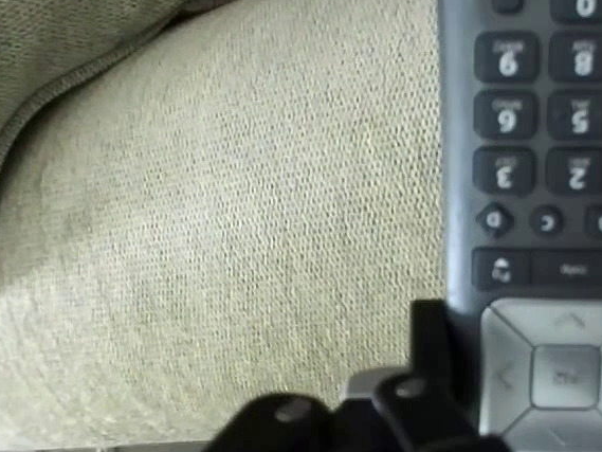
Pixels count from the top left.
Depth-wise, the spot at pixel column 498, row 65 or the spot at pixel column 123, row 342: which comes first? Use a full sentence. Of the spot at pixel column 123, row 342 and the spot at pixel column 498, row 65, the one nearer the lens is the spot at pixel column 498, row 65.
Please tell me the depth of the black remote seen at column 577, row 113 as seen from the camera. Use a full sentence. The black remote seen at column 577, row 113 lies at roughly 130 mm from the camera.
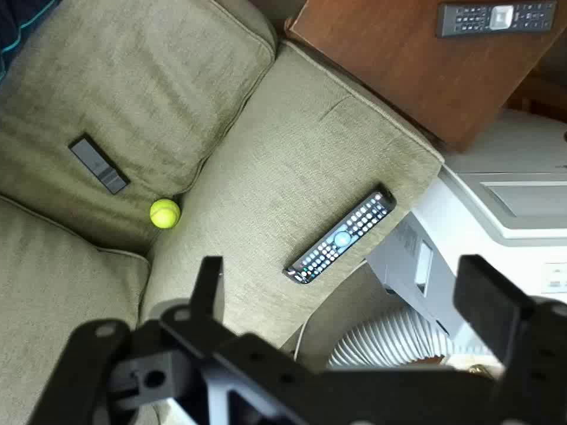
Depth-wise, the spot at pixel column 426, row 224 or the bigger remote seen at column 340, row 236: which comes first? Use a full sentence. Of the bigger remote seen at column 340, row 236 and the spot at pixel column 426, row 224, the one nearer the lens is the bigger remote seen at column 340, row 236.
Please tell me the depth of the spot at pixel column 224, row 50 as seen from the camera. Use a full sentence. The spot at pixel column 224, row 50 lies at roughly 815 mm from the camera.
